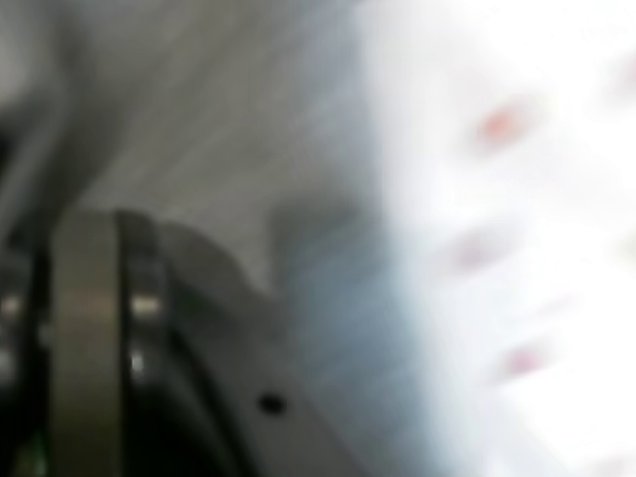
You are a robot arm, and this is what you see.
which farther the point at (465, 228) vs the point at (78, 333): The point at (465, 228).
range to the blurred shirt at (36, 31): 154 millimeters.
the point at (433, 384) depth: 175 millimeters.
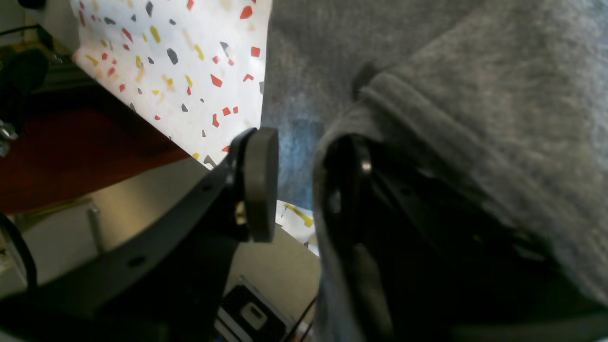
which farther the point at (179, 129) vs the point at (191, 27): The point at (179, 129).
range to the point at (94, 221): 2437 millimeters.
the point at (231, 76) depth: 204 millimeters.
